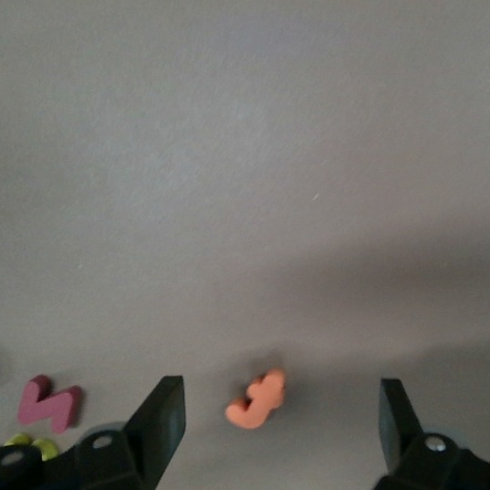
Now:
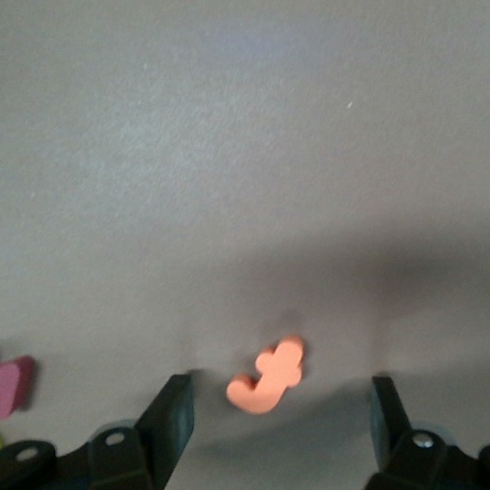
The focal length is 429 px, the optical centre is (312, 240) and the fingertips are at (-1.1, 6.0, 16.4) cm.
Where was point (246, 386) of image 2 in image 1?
[240, 408]
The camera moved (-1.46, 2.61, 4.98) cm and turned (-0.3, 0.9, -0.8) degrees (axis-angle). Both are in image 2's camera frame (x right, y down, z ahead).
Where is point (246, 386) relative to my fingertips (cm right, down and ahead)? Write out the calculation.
Match in image 1: (240, 408)
Lens distortion: small
With the camera's turn undone = (240, 408) rotated by (0.3, -0.9, 0.8) degrees = (231, 405)
Parallax in y = 405 − 386 = 19 px
Pixels from centre = 405 − 240 = 165 px
Depth = (focal length × move down − pixels from centre × move ahead) ÷ parallax = (429 × 2.61 − 165 × 4.98) ÷ 19 = (1119.69 − 821.7) ÷ 19 = 297.99 ÷ 19 = 15.7 cm
Right of the camera = (x − centre x) × depth ÷ focal length = (246 − 312) × 15.7 ÷ 429 = -2.4 cm
Down from the camera = (y − centre y) × depth ÷ focal length = (386 − 240) × 15.7 ÷ 429 = 5.3 cm
From the fingertips = (right, down, depth) − fingertips = (-2.4, 5.3, 15.7) − (-1.1, 6.0, 16.4) = (-1.3, -0.7, -0.7) cm
Would the fingertips close on that exact spot? yes
